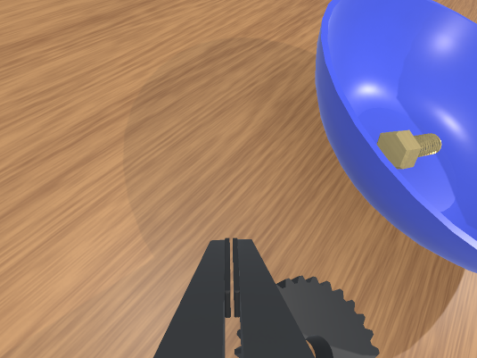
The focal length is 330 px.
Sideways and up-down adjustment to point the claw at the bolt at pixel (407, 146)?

9 centimeters to the right / 2 centimeters up.

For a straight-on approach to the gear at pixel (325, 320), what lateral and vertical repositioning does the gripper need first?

3 centimeters to the right / 2 centimeters down.

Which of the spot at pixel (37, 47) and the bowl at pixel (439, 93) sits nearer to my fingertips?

The spot at pixel (37, 47).

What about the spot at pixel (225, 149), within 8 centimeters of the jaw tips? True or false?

True.

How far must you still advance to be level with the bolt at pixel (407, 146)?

Approximately 5 centimeters.

